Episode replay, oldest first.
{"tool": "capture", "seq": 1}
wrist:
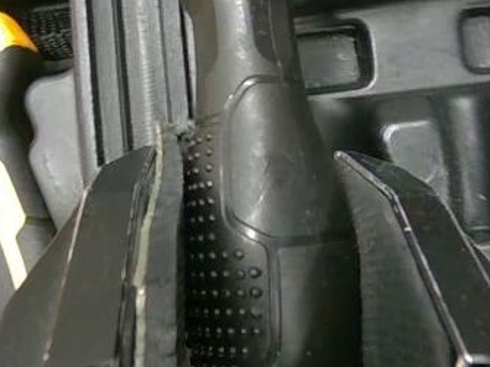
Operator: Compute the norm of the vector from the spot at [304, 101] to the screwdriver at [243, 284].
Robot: They're about 28 mm apart.
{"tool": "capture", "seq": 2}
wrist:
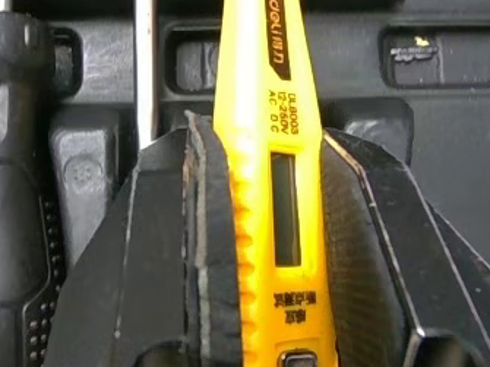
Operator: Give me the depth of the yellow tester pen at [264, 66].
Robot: Roughly 92 mm from the viewpoint.
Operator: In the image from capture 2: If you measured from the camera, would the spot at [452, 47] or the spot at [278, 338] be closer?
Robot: The spot at [278, 338], by the look of it.
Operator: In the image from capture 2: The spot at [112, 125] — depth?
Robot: The depth is 103 mm.
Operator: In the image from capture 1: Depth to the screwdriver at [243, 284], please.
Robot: Looks like 80 mm.
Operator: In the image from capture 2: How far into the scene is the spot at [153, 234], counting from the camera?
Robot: 67 mm or so.
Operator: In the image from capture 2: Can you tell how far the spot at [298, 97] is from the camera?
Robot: About 95 mm.
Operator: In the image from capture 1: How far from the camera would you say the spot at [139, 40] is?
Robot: Depth: 108 mm.
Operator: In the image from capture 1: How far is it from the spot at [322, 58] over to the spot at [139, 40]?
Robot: Looks like 38 mm.
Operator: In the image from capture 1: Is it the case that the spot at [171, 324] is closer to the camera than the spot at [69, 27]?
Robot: Yes
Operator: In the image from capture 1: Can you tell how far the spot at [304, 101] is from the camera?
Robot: It's 87 mm away.
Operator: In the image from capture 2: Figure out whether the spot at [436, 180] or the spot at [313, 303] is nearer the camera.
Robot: The spot at [313, 303], I think.
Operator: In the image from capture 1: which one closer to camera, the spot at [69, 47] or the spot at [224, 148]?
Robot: The spot at [224, 148] is nearer the lens.
